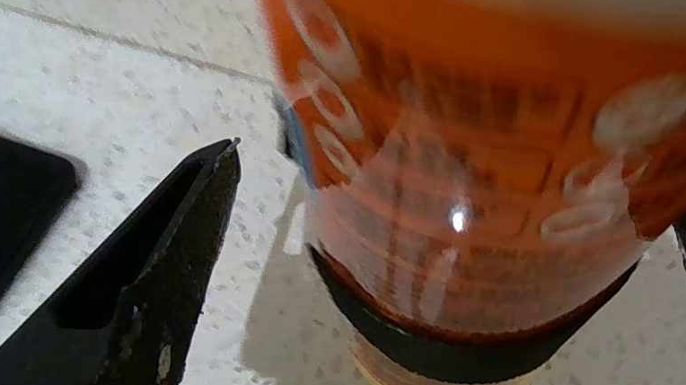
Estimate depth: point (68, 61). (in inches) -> 8.9
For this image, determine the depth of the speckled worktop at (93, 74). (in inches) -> 8.8
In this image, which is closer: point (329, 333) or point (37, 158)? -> point (329, 333)
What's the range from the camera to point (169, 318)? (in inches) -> 3.6
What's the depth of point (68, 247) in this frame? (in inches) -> 7.4
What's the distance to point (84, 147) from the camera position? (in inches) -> 8.2
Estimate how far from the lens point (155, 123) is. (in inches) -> 8.2
